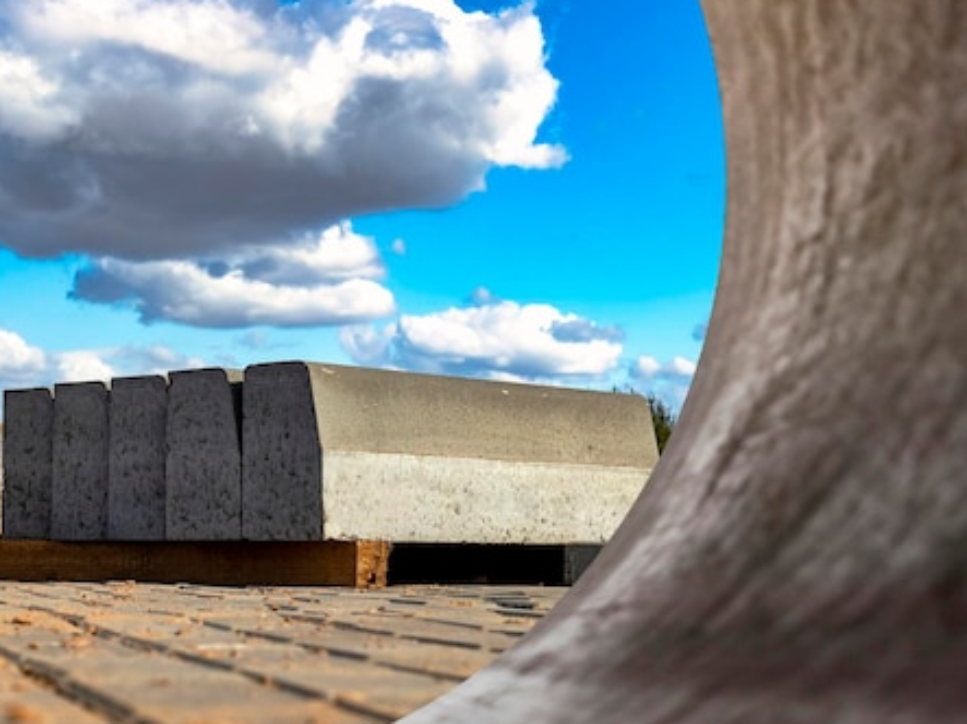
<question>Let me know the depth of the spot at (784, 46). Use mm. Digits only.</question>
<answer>1447</answer>
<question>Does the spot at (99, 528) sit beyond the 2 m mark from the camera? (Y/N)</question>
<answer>Y</answer>
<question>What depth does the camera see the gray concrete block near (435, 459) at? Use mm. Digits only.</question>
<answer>3305</answer>
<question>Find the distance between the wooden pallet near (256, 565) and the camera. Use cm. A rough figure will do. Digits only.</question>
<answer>320</answer>
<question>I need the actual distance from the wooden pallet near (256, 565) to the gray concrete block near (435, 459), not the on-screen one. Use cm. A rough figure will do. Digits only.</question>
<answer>37</answer>
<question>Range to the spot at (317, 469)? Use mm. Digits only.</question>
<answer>3087</answer>
